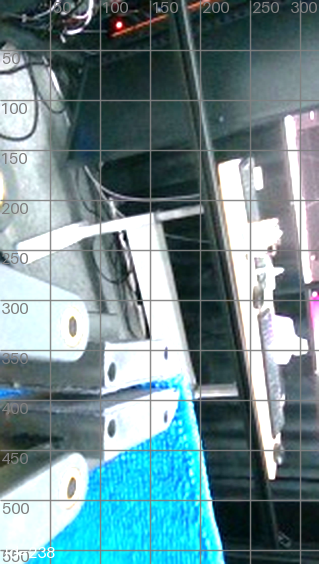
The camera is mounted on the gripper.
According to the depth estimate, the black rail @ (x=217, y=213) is 1.06 meters from the camera.
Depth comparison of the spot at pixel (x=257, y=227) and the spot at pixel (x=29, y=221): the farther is the spot at pixel (x=29, y=221).
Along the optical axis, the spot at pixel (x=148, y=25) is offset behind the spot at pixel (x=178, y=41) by 0.79 meters.
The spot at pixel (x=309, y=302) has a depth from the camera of 1.58 meters.
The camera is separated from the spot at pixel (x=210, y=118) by 1.43 meters.
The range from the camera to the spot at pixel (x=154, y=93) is 1.60 meters.
